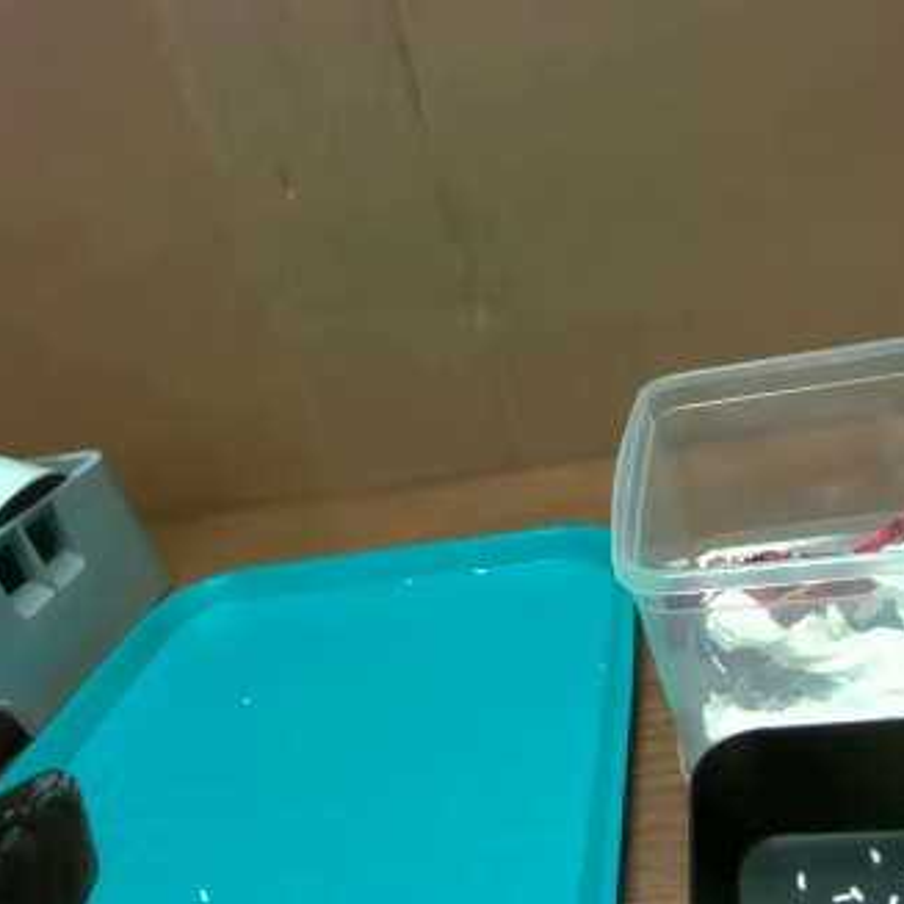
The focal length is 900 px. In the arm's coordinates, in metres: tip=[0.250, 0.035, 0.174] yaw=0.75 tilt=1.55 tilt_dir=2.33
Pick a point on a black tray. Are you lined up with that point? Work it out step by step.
Black tray: pixel (819, 792)
Going straight down, the gripper lands: below the image
Error right in the image ~ 0.065 m
Error up in the image ~ 0.158 m
Image right, in the arm's axes = (cos(yaw), sin(yaw)) = (cos(0.75), sin(0.75)) = (0.732, 0.682)
Image up, in the arm's axes = (-sin(yaw), cos(yaw)) = (-0.682, 0.732)
Move = error right * image right + error up * image up = 0.065 * (0.732, 0.682) + 0.158 * (-0.682, 0.732) = (-0.060, 0.160) m
New position = tip + move = (0.250, 0.035) + (-0.060, 0.160) = (0.190, 0.195) m
Distance to move = sqrt((-0.060)**2 + 0.160**2) = 0.171 m
Lined up (within 0.02 m)? 0.171 >= 0.02, so no
